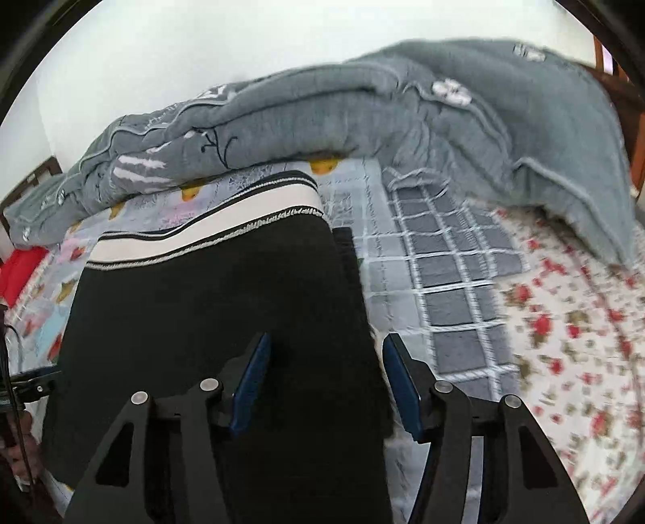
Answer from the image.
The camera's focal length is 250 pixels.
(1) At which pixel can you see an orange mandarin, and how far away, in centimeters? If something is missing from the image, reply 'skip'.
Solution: skip
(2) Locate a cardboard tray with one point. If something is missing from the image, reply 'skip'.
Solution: skip
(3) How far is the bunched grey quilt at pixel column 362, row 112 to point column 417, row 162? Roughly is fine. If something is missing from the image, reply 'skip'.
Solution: I get 10 centimeters.
